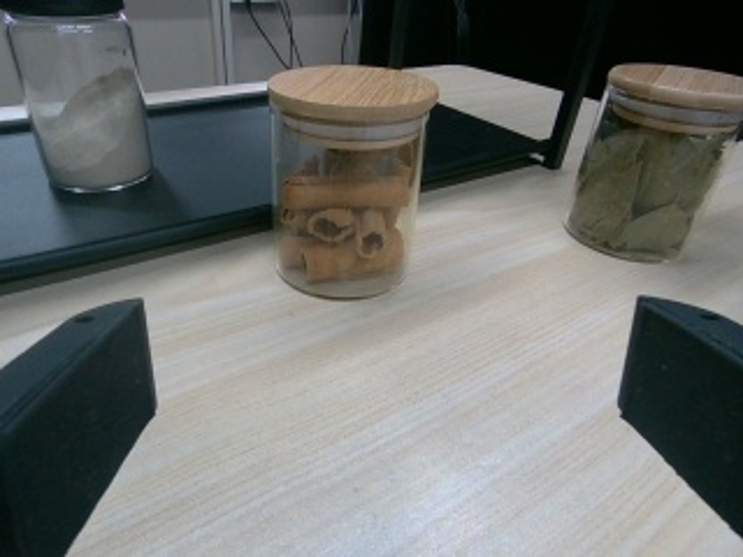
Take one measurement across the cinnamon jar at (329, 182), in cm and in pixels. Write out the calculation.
Actual span ≈ 6.1 cm
Edge pixels: (272, 182), (419, 182)
Apparent span = 419 − 272 = 147 px
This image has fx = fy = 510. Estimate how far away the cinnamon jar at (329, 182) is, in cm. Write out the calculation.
Depth = focal length × actual span ÷ apparent span = 510 × 6.1 ÷ 147 = 21.2 cm
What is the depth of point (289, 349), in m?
0.190
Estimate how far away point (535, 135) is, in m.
0.428
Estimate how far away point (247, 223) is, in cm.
26.0
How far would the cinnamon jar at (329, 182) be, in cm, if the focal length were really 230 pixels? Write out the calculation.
Depth = focal length × actual span ÷ apparent span = 230 × 6.1 ÷ 147 = 9.5 cm
